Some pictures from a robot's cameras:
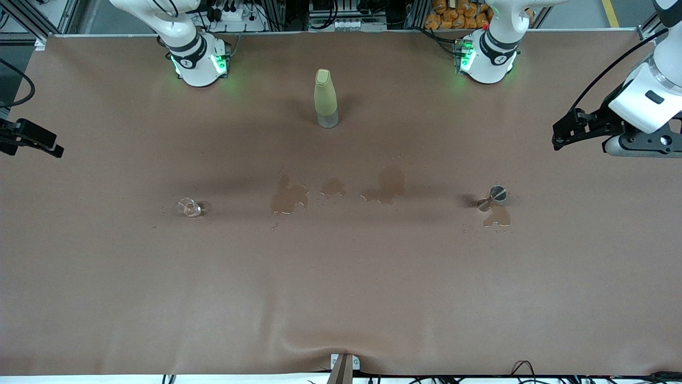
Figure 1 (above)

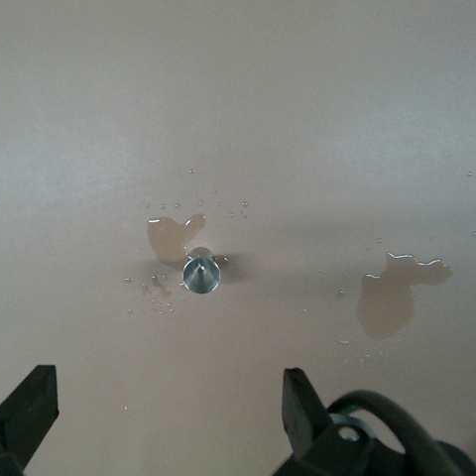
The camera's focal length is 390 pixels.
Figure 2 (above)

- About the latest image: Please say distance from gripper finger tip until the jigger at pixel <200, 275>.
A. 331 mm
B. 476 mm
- A
